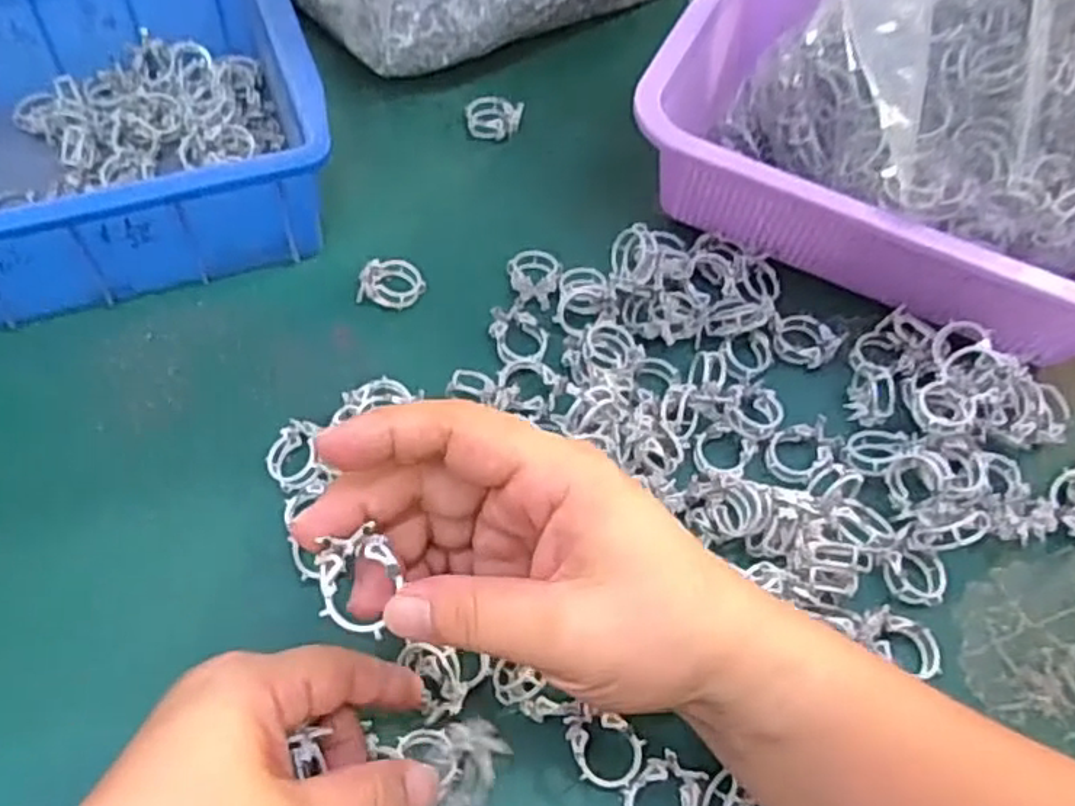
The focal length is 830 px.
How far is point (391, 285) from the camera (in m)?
0.416
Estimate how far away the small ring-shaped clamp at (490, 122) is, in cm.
47.8
